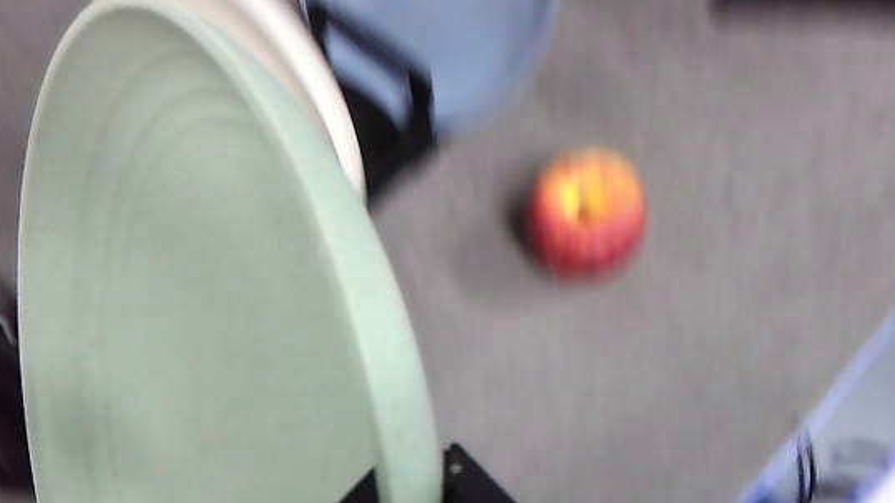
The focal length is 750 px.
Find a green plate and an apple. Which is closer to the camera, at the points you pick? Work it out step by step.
Green plate: pixel (223, 371), depth ≈ 18.5 cm
Apple: pixel (585, 221), depth ≈ 44.5 cm
Comparison: 18.5 < 44.5
Closer: green plate
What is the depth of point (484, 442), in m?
0.448
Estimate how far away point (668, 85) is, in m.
0.527
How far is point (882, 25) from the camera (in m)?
0.533
